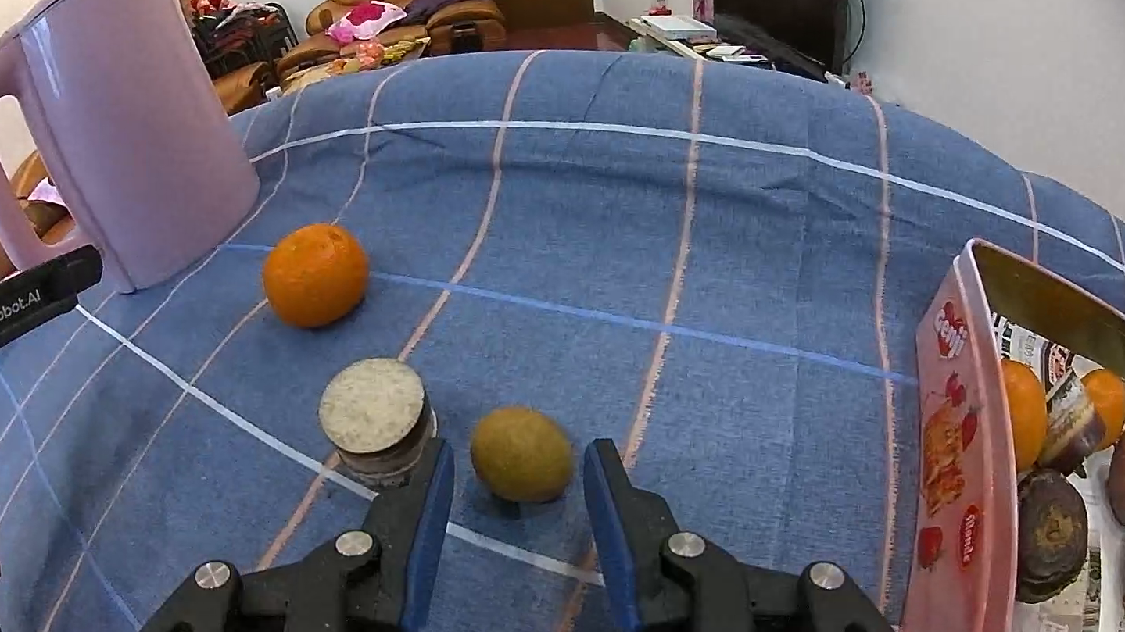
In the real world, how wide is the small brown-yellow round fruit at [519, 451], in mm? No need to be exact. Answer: 26 millimeters
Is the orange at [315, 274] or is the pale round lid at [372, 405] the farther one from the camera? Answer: the orange
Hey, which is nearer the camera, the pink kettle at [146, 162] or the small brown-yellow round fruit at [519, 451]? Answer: the small brown-yellow round fruit
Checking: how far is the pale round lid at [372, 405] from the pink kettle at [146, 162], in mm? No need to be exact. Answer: 233 millimeters
